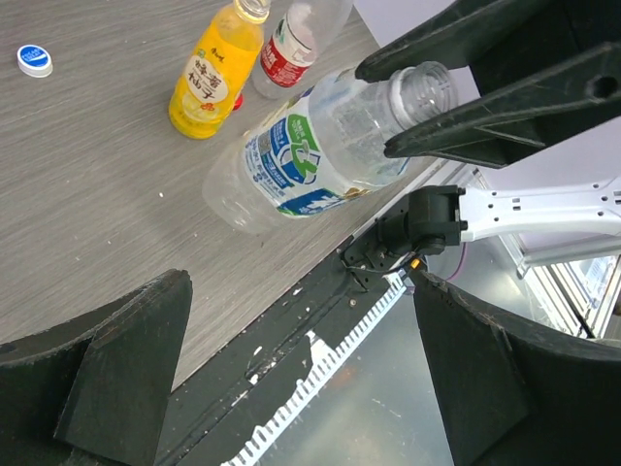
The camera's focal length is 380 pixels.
> Tell me the gap between the fingertips and the blue label seen at (33, 55).
44.3 centimetres
> Tell me the gap between the fingertips and the bottle seen at (218, 67).
29.8 centimetres
